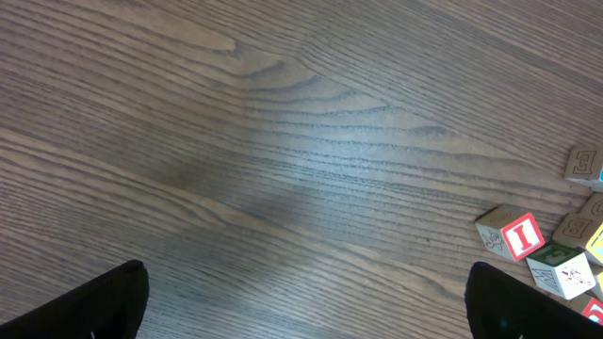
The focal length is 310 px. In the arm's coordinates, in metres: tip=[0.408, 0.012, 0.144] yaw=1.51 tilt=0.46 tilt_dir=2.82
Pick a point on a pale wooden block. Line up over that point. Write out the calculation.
Pale wooden block: pixel (507, 226)
Where the gripper would land: (276, 210)
Error right in the image: about 0.177 m
Error up in the image: about -0.008 m
Image right, in the arm's axes = (cos(yaw), sin(yaw)) = (cos(1.51), sin(1.51)) = (0.061, 0.998)
Image up, in the arm's axes = (-sin(yaw), cos(yaw)) = (-0.998, 0.061)
Move = error right * image right + error up * image up = 0.177 * (0.061, 0.998) + (-0.008) * (-0.998, 0.061) = (0.019, 0.176) m
Goal = tip + move = (0.408, 0.012) + (0.019, 0.176) = (0.427, 0.188) m
Length of the move = sqrt(0.019^2 + 0.176^2) = 0.177 m
Lined up to begin with (within 0.02 m)? 0.177 >= 0.02, so no
